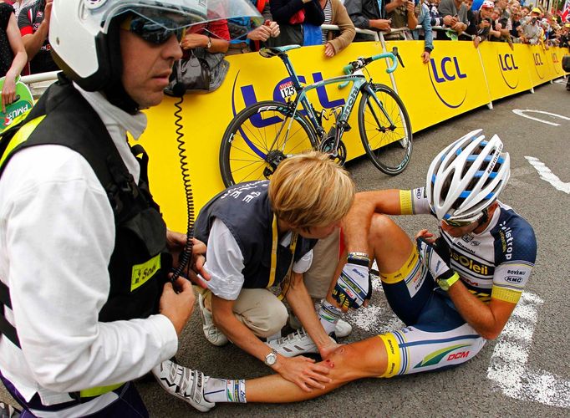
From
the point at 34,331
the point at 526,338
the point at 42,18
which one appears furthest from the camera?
the point at 42,18

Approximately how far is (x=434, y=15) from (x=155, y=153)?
7.15m

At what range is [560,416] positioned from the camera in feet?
7.14

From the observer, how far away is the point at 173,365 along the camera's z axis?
2105mm

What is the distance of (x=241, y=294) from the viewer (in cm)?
229

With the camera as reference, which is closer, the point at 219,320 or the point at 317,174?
the point at 317,174

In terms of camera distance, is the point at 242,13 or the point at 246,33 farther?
the point at 246,33

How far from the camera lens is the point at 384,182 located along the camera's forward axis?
15.8 feet

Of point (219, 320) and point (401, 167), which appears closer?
point (219, 320)

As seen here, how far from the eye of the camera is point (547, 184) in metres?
5.04

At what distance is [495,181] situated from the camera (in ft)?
7.01

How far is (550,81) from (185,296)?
52.4 ft

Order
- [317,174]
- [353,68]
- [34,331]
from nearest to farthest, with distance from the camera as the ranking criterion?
[34,331]
[317,174]
[353,68]

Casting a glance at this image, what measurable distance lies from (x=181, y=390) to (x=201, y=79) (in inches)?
93.3

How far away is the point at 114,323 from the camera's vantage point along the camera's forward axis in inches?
47.1

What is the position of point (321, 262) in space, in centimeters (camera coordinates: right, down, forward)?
(21, 31, 258)

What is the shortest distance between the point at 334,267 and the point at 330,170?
2.84 ft

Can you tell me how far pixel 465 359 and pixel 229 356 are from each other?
128 cm

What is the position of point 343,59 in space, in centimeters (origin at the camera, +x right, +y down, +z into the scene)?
(68, -176, 525)

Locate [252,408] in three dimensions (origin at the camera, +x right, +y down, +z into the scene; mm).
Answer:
(-159, 982, 2193)

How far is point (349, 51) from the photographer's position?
5.41m

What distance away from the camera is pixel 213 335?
256cm

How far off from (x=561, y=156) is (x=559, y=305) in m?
3.90
